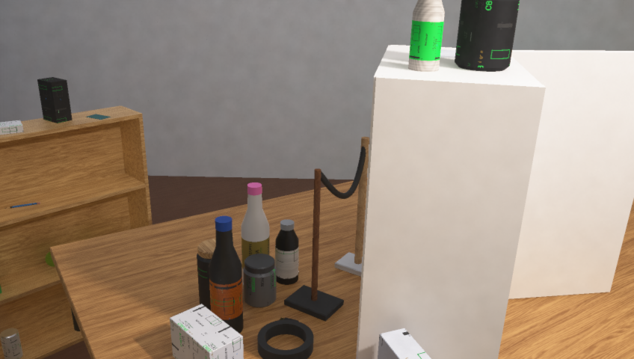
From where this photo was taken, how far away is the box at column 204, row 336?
About 90.1 cm.

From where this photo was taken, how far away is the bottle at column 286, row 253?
About 117.8 cm.

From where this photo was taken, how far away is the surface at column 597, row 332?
About 107.3 cm.

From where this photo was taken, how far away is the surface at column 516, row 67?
About 79.9 cm.

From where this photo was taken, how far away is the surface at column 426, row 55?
About 73.6 cm.

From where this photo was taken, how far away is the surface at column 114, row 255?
About 130.8 cm.

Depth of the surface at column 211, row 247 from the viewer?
105.5 cm, roughly.

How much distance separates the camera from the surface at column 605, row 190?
It's roughly 110.9 cm from the lens.

